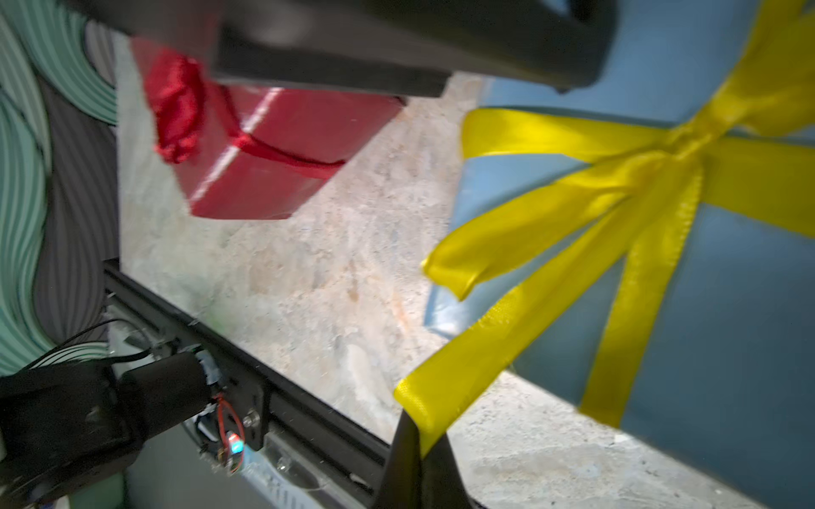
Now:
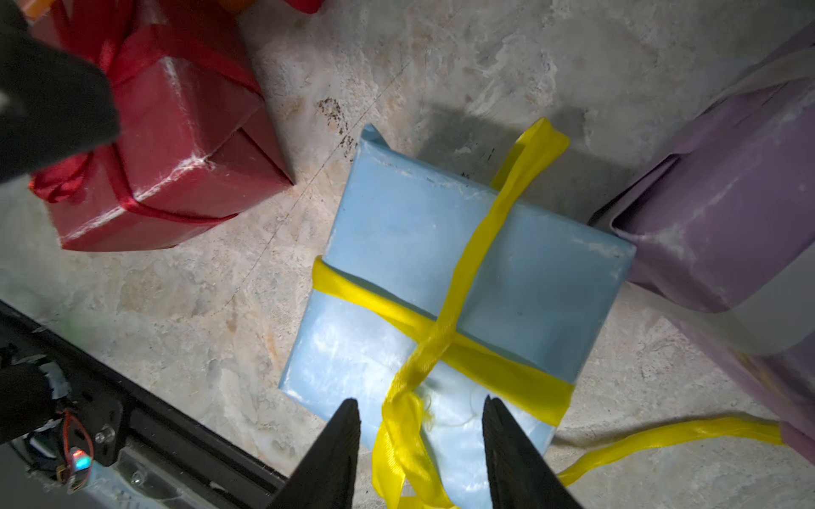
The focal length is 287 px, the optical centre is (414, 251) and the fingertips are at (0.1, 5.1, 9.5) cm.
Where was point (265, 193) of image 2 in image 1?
[372, 125]
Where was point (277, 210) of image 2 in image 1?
[388, 145]
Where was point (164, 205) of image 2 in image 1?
[274, 137]
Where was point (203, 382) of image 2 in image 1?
[330, 362]
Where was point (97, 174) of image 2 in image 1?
[208, 118]
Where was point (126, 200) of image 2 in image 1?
[237, 135]
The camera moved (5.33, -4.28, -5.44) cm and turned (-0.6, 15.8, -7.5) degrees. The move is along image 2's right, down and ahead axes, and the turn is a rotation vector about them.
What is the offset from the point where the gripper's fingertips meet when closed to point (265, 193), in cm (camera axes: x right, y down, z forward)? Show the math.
In image 1: (372, 125)
Lens distortion: small
Corrected for the turn = (372, 125) rotated by (0.6, -15.8, 7.5) degrees = (305, 102)
Disparity in y = 102 − 193 = -91 px
Pixels from centre = 102 − 251 = -149 px
Depth = (focal length × move down − pixels from centre × move ahead) ÷ disparity = (287 × (-4.28) − (-149) × (-5.44)) ÷ (-91) = (-1228.36 − 810.56) ÷ (-91) = -2038.92 ÷ (-91) = 22.4 cm
Right of the camera ≈ -11.7 cm
Down from the camera ≈ -4.2 cm
Offset = (right, down, depth) − fingertips = (-11.7, -4.2, 22.4) − (0.1, 5.1, 9.5) = (-11.8, -9.3, 12.9) cm
Would the fingertips close on that exact spot? no
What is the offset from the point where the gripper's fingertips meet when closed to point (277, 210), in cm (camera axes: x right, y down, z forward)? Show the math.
In image 1: (388, 145)
Lens distortion: small
Corrected for the turn = (388, 145) rotated by (0.6, -15.8, 7.5) degrees = (320, 127)
Disparity in y = 127 − 210 = -83 px
Pixels from centre = 127 − 251 = -124 px
Depth = (focal length × move down − pixels from centre × move ahead) ÷ disparity = (287 × (-4.28) − (-124) × (-5.44)) ÷ (-83) = (-1228.36 − 674.56) ÷ (-83) = -1902.92 ÷ (-83) = 22.9 cm
Right of the camera ≈ -11.0 cm
Down from the camera ≈ -3.1 cm
Offset = (right, down, depth) − fingertips = (-11.0, -3.1, 22.9) − (0.1, 5.1, 9.5) = (-11.1, -8.2, 13.4) cm
Would the fingertips close on that exact spot? no
